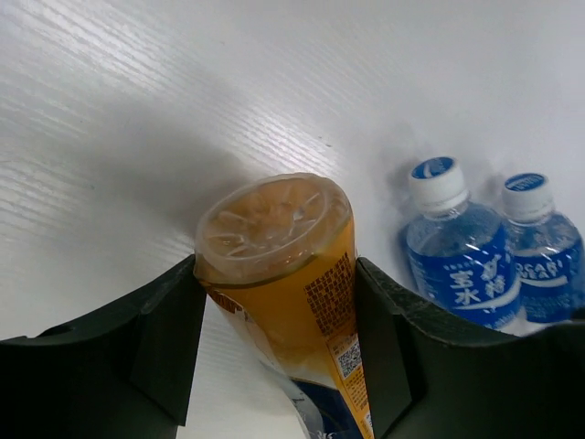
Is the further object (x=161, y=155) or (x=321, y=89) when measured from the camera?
(x=321, y=89)

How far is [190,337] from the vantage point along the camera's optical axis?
123 mm

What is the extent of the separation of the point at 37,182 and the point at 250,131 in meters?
0.10

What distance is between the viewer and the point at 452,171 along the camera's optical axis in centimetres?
19.9

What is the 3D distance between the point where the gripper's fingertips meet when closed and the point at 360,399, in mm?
69

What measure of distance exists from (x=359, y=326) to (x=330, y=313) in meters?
0.01

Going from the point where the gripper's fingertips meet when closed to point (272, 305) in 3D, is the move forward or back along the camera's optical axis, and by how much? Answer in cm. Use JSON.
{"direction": "back", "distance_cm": 3.0}

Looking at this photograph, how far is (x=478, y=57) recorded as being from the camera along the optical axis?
0.779 ft

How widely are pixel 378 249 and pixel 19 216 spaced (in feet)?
0.66

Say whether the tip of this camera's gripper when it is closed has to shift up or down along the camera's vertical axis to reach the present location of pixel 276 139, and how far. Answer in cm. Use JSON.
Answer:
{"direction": "up", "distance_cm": 6.2}

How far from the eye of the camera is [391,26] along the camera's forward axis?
20.3cm

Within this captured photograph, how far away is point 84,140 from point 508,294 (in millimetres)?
248

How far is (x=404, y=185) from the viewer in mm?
240

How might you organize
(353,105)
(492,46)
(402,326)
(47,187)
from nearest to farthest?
(402,326) < (47,187) < (353,105) < (492,46)

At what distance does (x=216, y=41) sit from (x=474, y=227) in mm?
173

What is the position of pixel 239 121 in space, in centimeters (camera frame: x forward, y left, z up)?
(18.2, 2.8, 5.3)

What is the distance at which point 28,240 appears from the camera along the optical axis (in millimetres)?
157

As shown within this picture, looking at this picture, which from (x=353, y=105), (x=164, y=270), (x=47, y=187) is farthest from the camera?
(x=353, y=105)

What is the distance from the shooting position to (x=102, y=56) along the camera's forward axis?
5.89 inches

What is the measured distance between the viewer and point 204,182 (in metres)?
0.18

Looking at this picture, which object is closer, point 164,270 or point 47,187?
point 47,187

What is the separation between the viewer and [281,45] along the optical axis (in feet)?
0.59

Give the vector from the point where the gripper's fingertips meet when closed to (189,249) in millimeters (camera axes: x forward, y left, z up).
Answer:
(40, 50, 3)

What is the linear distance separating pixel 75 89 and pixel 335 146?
0.13 meters

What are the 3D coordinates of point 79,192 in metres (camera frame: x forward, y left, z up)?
(0.160, 0.097, 0.015)

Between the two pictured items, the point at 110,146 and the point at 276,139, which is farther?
the point at 276,139

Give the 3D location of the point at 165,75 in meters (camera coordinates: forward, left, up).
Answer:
(0.162, 0.059, 0.068)
